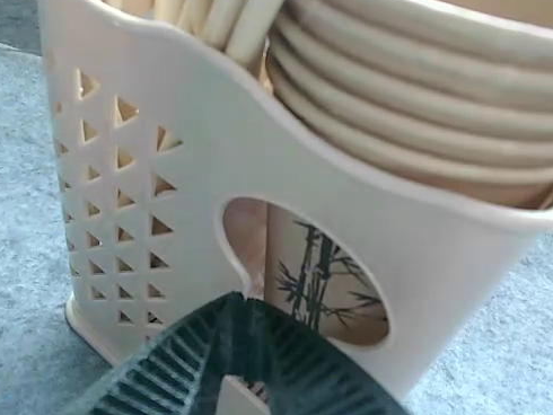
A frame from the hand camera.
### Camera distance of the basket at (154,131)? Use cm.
12.6 cm.

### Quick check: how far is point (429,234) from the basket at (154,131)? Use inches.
2.8 in.

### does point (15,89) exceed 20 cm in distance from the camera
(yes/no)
Yes.

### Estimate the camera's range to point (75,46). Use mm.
129 mm.

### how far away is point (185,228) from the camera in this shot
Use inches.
5.4 in.

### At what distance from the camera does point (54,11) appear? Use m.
0.128 m.

